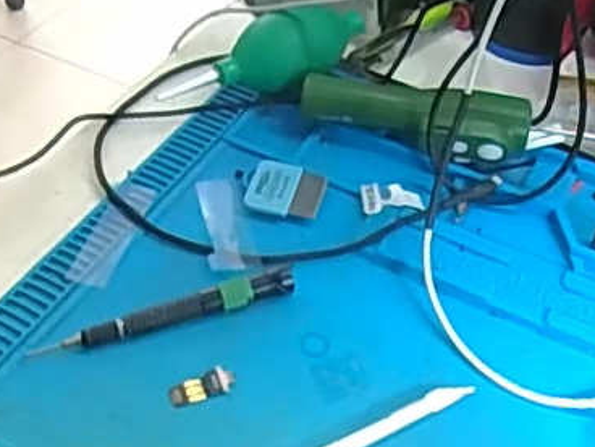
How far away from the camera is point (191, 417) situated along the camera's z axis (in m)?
0.423

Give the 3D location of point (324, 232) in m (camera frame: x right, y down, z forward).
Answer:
(0.015, 0.005, 0.501)

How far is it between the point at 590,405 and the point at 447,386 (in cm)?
6.8

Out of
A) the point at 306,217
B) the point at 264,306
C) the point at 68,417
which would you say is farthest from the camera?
the point at 306,217

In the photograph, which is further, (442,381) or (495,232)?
(495,232)

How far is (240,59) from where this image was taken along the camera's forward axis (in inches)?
21.68

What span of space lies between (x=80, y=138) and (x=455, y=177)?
0.228 m

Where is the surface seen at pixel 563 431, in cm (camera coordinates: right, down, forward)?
(12.5, 9.7, 42.6)

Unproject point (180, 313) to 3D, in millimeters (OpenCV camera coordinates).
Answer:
(-58, 44, 452)

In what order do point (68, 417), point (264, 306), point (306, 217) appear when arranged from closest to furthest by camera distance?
point (68, 417) → point (264, 306) → point (306, 217)

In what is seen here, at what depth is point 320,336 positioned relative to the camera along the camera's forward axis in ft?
1.498

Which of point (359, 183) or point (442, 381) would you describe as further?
point (359, 183)

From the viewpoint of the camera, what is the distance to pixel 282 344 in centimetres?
45.1

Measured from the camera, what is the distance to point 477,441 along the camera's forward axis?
42.1 cm

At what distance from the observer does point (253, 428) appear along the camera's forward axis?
422 mm

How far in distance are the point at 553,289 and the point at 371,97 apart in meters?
0.156

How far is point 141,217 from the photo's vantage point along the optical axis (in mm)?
505

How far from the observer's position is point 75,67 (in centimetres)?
190.5

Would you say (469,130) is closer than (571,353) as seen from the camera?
No

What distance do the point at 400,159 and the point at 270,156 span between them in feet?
0.258

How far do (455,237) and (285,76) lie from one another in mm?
145

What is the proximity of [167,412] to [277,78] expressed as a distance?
22.3 cm

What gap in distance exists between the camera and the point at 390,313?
0.466 metres
